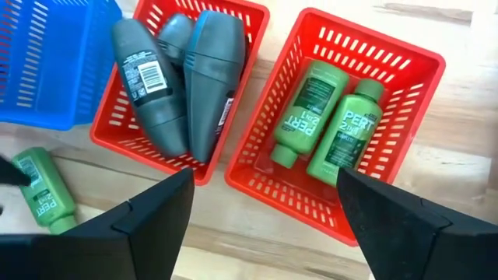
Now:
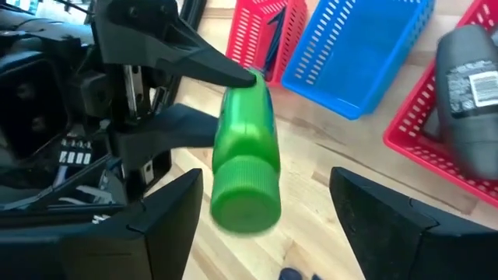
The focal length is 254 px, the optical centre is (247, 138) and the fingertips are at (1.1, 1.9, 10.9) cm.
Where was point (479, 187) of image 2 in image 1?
[177, 163]
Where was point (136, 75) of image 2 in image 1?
out of view
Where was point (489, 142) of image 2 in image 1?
[161, 124]
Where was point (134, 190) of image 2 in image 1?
out of view
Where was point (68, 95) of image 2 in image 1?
out of view
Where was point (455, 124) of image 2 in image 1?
[138, 111]
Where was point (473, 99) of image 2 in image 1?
[144, 87]
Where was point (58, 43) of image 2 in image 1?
out of view
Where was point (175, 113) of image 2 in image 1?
out of view
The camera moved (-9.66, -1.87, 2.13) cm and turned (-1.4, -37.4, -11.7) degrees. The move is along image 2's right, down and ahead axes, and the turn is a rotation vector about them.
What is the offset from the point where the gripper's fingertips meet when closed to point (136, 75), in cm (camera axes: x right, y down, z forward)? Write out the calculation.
Match in image 1: out of view, so can't triangulate
Depth by eye ≈ 16.9 cm
Right of the camera = (x − centre x) × depth / focal length = (136 − 247) × 16.9 / 254 = -7.4 cm
Down from the camera = (y − centre y) × depth / focal length = (75 − 138) × 16.9 / 254 = -4.2 cm
From the fingertips = (right, down, depth) − fingertips = (-7.4, -4.2, 16.9) − (1.1, 1.9, 10.9) = (-8.5, -6.1, 6.0) cm
Between the fingers? no
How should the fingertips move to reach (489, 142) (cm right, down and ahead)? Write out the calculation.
Match in image 1: (161, 124)
Lens distortion: small
With the camera's turn undone = (161, 124) rotated by (1.4, 37.4, 11.7) degrees = (337, 118)
Disparity in x = 337 − 489 = -152 px
Pixels from centre = 337 − 247 = 90 px
Depth = (focal length × move right − pixels from centre × move ahead) / disparity = (254 × (-9.66) − 90 × 2.13) / (-152) = (-2453.64 − 191.7) / (-152) = -2645.34 / (-152) = 17.4 cm
Right of the camera ≈ 16.9 cm
Down from the camera ≈ 0.3 cm
From the fingertips = (right, down, depth) − fingertips = (16.9, 0.3, 17.4) − (1.1, 1.9, 10.9) = (15.8, -1.6, 6.5) cm
Between the fingers? no
